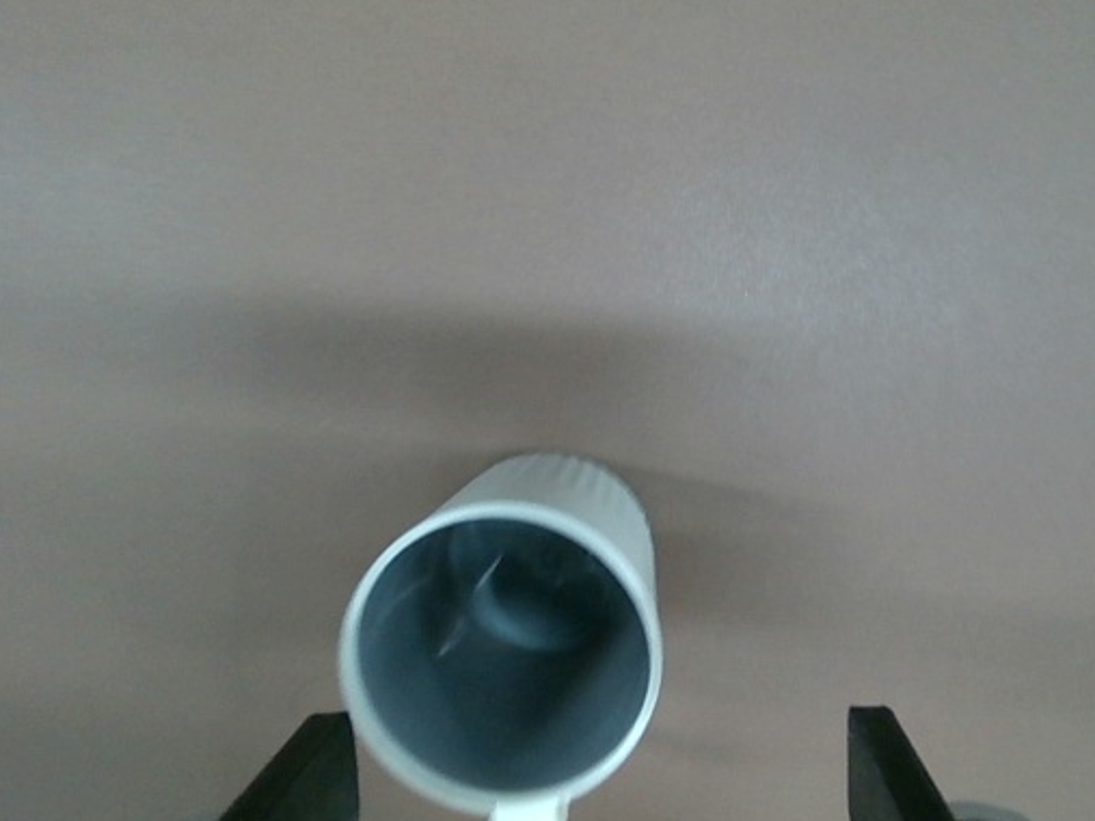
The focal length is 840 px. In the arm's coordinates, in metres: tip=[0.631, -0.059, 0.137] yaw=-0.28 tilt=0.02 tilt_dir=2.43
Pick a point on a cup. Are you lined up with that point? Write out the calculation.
Cup: at (502, 634)
Spot straight below the gripper: (631, 547)
Offset right in the image ≈ -0.044 m
Offset up in the image ≈ -0.025 m
Image right, in the arm's axes = (cos(yaw), sin(yaw)) = (cos(-0.28), sin(-0.28)) = (0.961, -0.276)
Image up, in the arm's axes = (-sin(yaw), cos(yaw)) = (0.276, 0.961)
Move = offset right * image right + offset up * image up = -0.044 * (0.961, -0.276) + (-0.025) * (0.276, 0.961) = (-0.049, -0.012) m
Target = tip + move = (0.631, -0.059) + (-0.049, -0.012) = (0.582, -0.071) m
Distance to move = sqrt((-0.049)^2 + (-0.012)^2) = 0.050 m
Lined up (within 0.02 m)? 0.050 >= 0.02, so no
